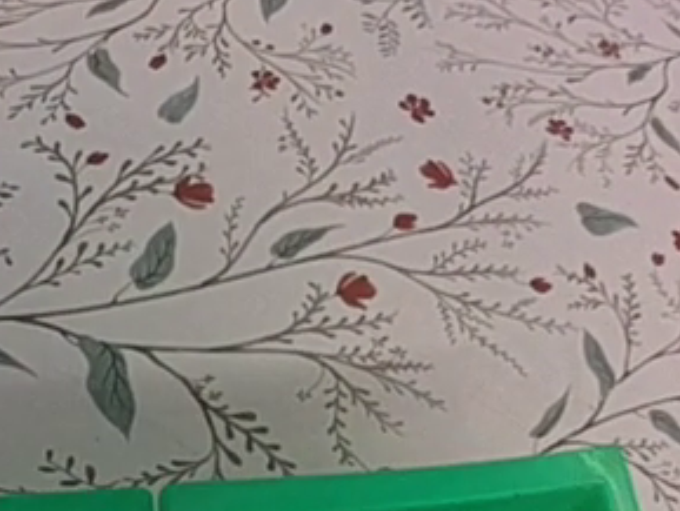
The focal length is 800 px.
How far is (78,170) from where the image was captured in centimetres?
30.7

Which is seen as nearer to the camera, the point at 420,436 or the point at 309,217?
the point at 420,436

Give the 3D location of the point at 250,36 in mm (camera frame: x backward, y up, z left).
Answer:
(-373, 105, 40)

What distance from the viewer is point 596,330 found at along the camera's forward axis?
1.049 feet

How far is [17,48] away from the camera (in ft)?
1.117

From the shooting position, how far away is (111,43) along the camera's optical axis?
353mm

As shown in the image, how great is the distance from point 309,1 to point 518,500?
28.7cm

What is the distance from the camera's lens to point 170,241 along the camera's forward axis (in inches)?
11.72

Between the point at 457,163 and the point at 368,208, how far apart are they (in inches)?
2.09

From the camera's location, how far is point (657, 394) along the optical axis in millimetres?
310

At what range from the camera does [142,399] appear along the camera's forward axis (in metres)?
0.259

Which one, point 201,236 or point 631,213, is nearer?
point 201,236

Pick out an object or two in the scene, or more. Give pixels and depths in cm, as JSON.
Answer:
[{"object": "green bin", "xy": [436, 500], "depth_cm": 17.8}]

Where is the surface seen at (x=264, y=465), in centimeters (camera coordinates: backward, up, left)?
(-25.6, -6.9, 2.4)

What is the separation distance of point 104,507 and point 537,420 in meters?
0.180

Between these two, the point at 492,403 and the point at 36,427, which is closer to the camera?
the point at 36,427

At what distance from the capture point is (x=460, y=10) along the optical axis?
421mm

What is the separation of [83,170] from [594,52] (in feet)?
0.934
